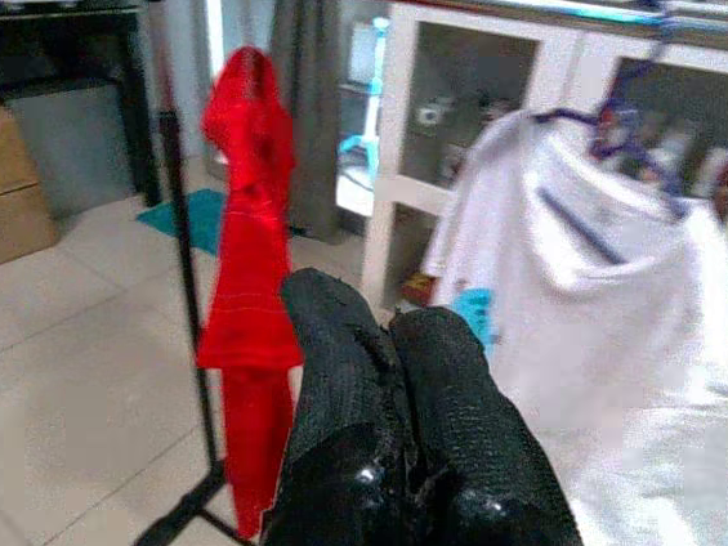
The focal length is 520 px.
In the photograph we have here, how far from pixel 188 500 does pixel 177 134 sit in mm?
665

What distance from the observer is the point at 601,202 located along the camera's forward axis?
0.400 meters

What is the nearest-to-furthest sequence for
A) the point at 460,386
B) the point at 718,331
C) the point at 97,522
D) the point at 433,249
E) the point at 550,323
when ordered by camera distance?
the point at 460,386, the point at 718,331, the point at 550,323, the point at 433,249, the point at 97,522

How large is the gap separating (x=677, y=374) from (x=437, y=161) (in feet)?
2.679

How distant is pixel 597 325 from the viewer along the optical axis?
1.311 feet

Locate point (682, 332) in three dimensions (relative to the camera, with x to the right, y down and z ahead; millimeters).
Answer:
(202, 38, 332)

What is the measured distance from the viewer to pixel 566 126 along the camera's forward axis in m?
0.444

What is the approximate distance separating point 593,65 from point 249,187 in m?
0.640

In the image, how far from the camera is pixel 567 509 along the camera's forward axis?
0.064m

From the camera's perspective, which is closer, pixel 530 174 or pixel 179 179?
pixel 530 174

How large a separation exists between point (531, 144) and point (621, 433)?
248mm

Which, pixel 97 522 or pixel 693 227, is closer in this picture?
pixel 693 227

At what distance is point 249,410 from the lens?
1.871ft

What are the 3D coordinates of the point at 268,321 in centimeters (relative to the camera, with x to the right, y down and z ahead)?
(-8.8, 4.5, 47.8)

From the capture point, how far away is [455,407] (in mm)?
68

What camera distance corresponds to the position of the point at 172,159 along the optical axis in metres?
0.655

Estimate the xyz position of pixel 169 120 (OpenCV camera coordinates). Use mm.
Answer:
(-235, -184, 623)

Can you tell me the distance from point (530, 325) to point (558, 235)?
0.088 metres

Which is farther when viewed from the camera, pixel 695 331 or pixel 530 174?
pixel 530 174

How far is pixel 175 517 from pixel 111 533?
0.114m

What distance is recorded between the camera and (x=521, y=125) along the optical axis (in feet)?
1.536

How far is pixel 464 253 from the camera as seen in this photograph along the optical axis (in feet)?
1.881

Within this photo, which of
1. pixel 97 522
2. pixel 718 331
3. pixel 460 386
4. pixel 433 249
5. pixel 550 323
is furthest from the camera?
pixel 97 522
